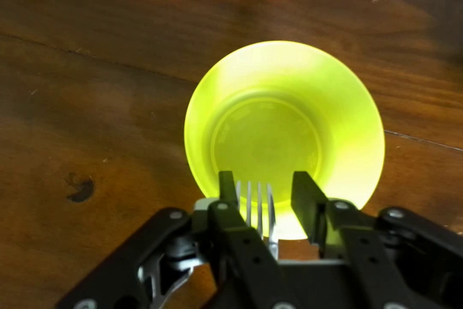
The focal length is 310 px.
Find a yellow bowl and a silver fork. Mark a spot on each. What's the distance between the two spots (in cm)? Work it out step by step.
Yellow bowl: pixel (282, 119), depth ~ 23.5 cm
Silver fork: pixel (272, 237), depth ~ 16.7 cm
Difference in the image plane ~ 7.4 cm
Depth difference = 23.5 - 16.7 = 6.8 cm
Straight-line distance = sqrt(difference in the image plane**2 + depth difference**2) = sqrt(7.4**2 + 6.8**2) = 10.0 cm
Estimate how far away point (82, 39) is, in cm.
23.9
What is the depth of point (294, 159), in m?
0.23
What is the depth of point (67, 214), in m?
0.21
